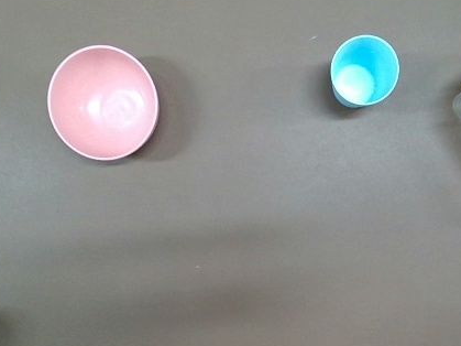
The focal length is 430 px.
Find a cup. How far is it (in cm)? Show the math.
Pixel: (364, 71)
Edges: (364, 35), (364, 106)
Span in the image = 106 − 35 = 71 px
Physical span ≈ 8.4 cm
Depth = focal length × physical span / span in the image = 430 × 8.4 / 71 = 50.9 cm
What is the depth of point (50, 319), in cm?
60.2
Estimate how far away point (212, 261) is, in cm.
58.6
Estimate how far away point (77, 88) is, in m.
0.538
